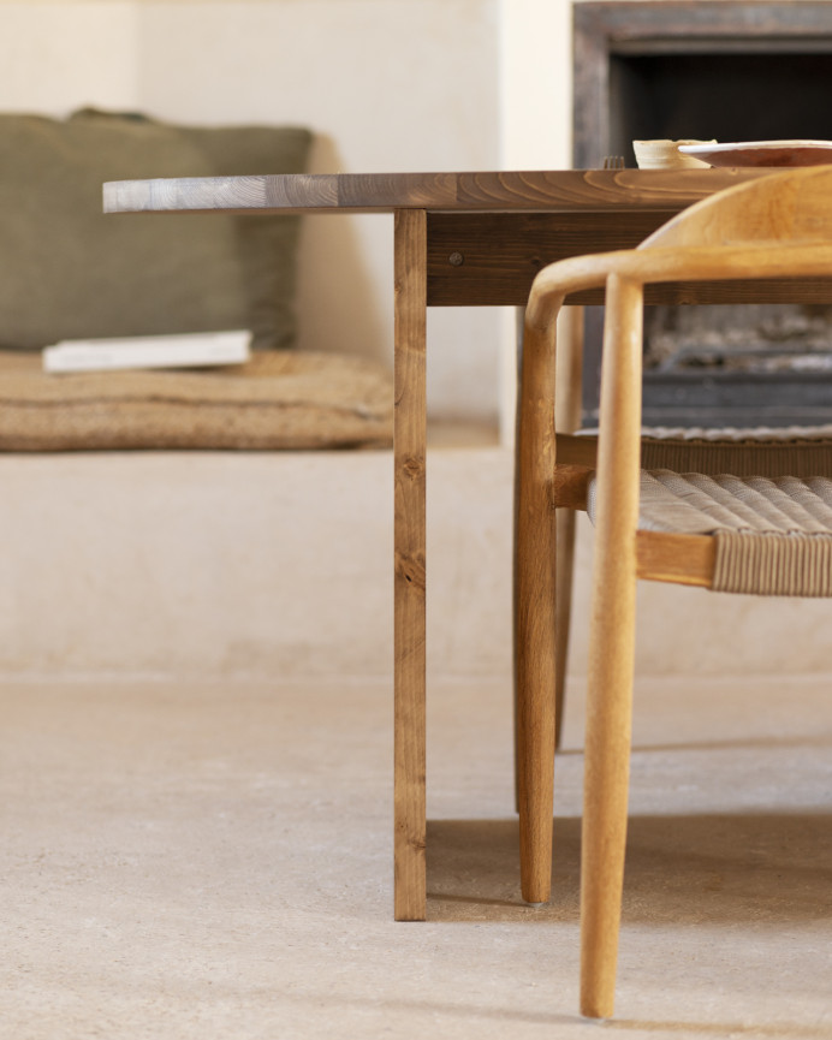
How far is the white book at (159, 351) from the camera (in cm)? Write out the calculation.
Opposite edges: (41, 359), (251, 346)
Physical span: about 36.5 cm
Span in pixels = sqrt((251 - 41)^2 + (359 - 346)^2) = 210 px
Focal length: about 2470 px
Distance = focal length * physical span / span in pixels = 2470 * 36.5 / 210 = 429.3 cm
